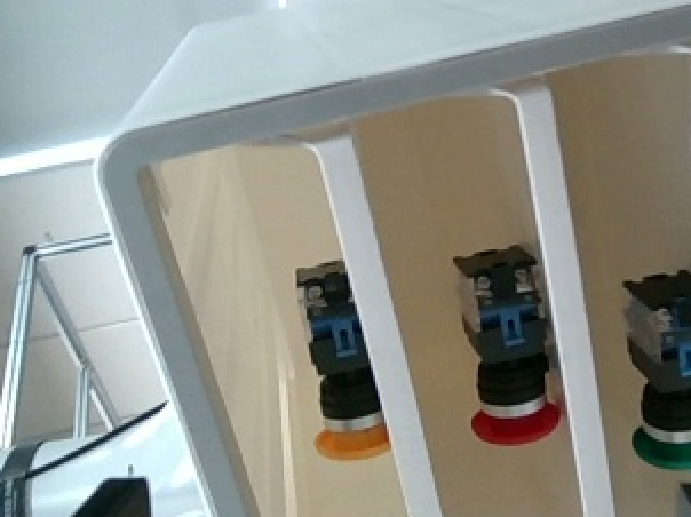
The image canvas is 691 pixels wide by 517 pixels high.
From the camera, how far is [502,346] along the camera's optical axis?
359mm

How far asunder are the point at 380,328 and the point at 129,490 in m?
0.146

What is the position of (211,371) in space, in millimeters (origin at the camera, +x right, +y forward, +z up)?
(-44, 310, -37)

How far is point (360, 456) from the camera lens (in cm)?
36.8

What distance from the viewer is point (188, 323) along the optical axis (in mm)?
297

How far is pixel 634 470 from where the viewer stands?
389 millimetres

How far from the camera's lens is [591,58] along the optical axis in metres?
0.270

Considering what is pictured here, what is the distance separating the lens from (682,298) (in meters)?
0.345

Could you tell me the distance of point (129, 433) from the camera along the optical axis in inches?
30.96

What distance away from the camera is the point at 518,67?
26.8cm

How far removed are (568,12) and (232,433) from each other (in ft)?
0.613

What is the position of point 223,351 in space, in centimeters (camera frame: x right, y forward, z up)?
(-4.3, 33.7, -3.3)

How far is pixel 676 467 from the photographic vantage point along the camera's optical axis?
36.4 centimetres

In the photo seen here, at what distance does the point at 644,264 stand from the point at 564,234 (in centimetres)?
8.7

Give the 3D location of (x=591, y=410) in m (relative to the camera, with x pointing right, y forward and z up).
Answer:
(0.091, 0.325, -0.057)
